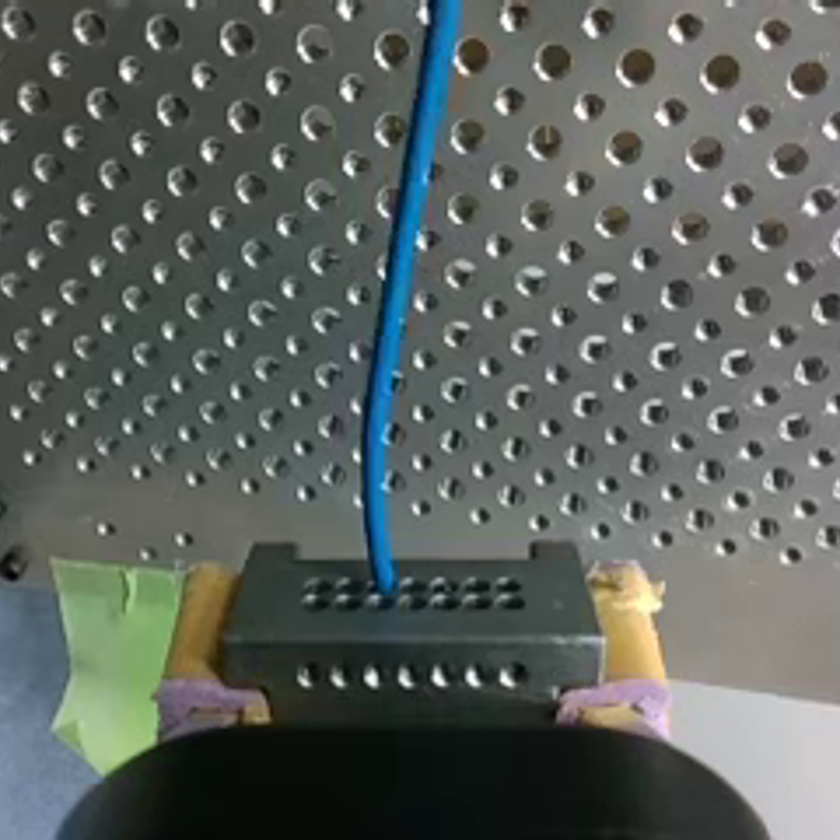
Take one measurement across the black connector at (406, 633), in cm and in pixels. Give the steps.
True size ≈ 3.9 cm
Edge pixels: (225, 633), (600, 633)
Size in pixels = 600 − 225 = 375 px
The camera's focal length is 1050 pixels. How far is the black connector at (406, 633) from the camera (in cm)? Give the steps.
Distance from the camera = focal length × true size / size in pixels = 1050 × 3.9 / 375 = 10.9 cm
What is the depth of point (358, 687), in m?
0.11
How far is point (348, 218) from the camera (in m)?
0.29
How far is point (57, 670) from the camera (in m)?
0.48
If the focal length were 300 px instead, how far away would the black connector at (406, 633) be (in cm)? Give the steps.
Distance from the camera = focal length × true size / size in pixels = 300 × 3.9 / 375 = 3.1 cm
